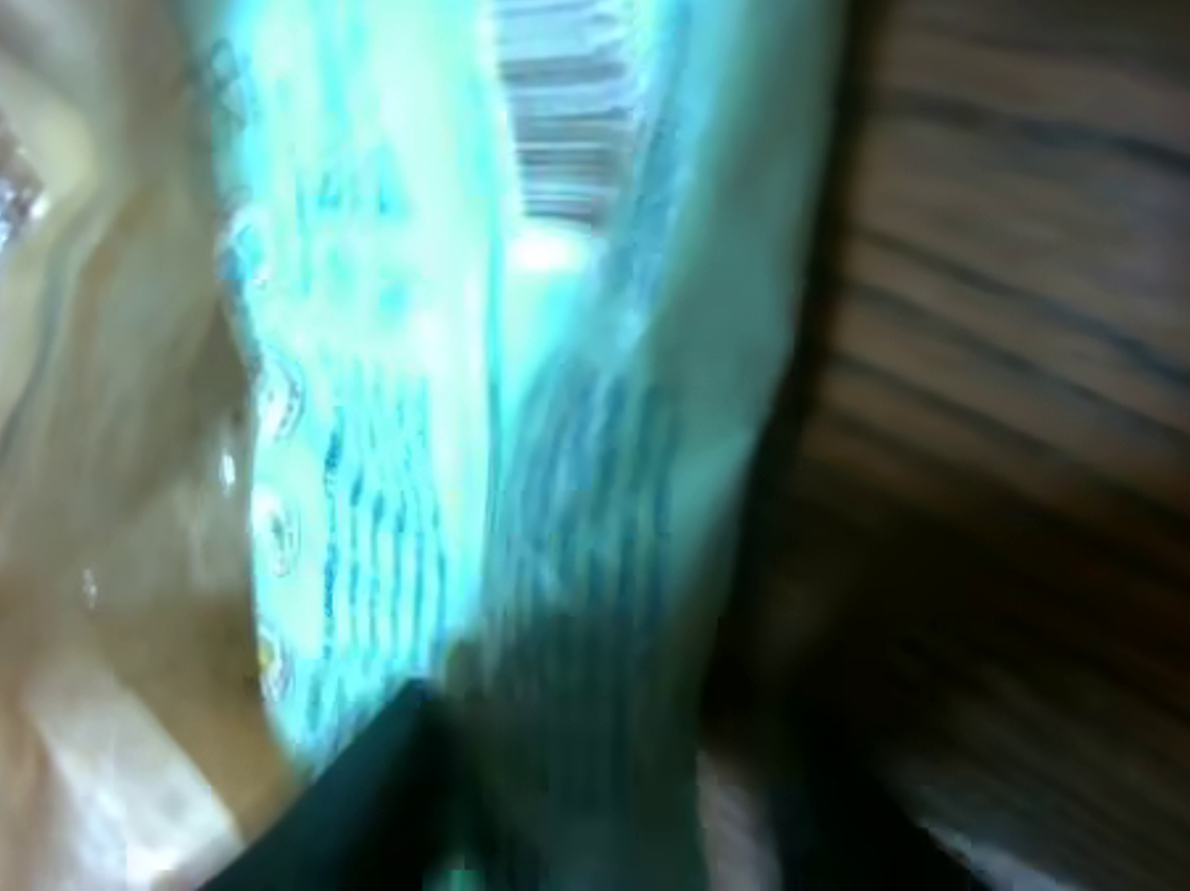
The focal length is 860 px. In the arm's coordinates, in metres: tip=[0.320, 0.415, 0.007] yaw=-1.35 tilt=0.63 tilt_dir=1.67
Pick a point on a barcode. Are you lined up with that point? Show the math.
Barcode: at (568, 75)
Spot straight below the gripper: (624, 727)
Gap right in the image ≈ -0.002 m
Gap up in the image ≈ 0.067 m
Image right, in the arm's axes = (cos(yaw), sin(yaw)) = (cos(-1.35), sin(-1.35)) = (0.219, -0.976)
Image up, in the arm's axes = (-sin(yaw), cos(yaw)) = (0.976, 0.219)
Move = gap right × image right + gap up × image up = -0.002 × (0.219, -0.976) + 0.067 × (0.976, 0.219) = (0.065, 0.017) m
New position = tip + move = (0.320, 0.415) + (0.065, 0.017) = (0.385, 0.432) m
Length of the move = √(0.065² + 0.017²) = 0.067 m
Lined up (within 0.02 m)? 0.067 ≥ 0.02, so no
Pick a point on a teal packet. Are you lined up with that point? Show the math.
Teal packet: at (478, 338)
Spot straight below the gripper: (624, 727)
Gap right in the image ≈ -0.013 m
Gap up in the image ≈ 0.044 m
Image right, in the arm's axes = (cos(yaw), sin(yaw)) = (cos(-1.35), sin(-1.35)) = (0.219, -0.976)
Image up, in the arm's axes = (-sin(yaw), cos(yaw)) = (0.976, 0.219)
Move = gap right × image right + gap up × image up = -0.013 × (0.219, -0.976) + 0.044 × (0.976, 0.219) = (0.040, 0.022) m
New position = tip + move = (0.320, 0.415) + (0.040, 0.022) = (0.360, 0.437) m
Length of the move = √(0.040² + 0.022²) = 0.046 m
Lined up (within 0.02 m)? 0.046 ≥ 0.02, so no
